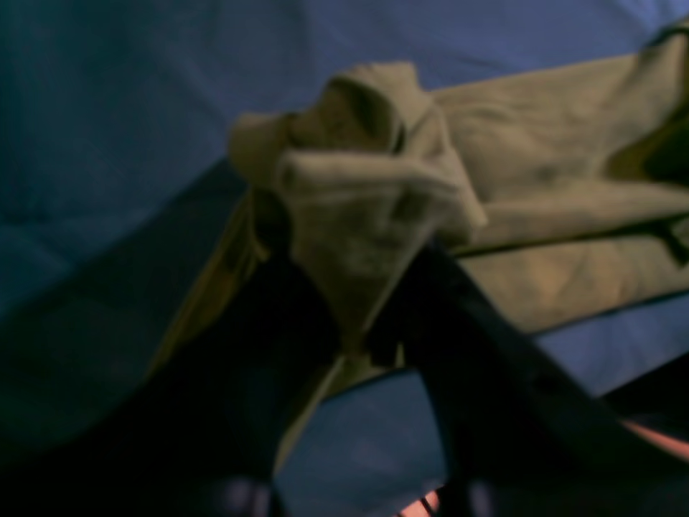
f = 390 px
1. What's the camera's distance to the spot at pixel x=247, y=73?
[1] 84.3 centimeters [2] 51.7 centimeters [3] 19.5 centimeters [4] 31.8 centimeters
3
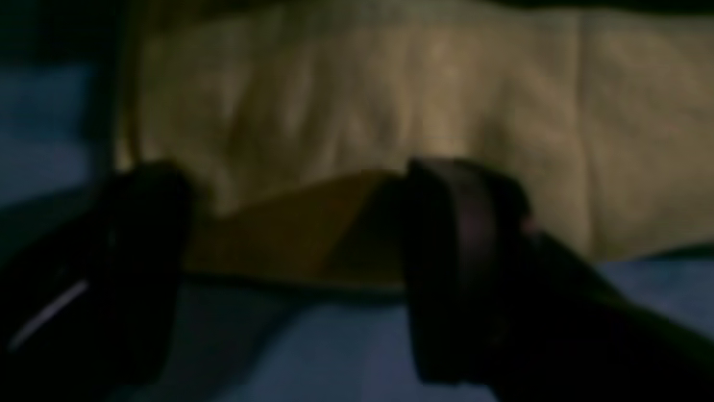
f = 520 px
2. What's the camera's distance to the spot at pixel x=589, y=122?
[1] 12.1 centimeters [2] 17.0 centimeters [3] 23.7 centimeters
1
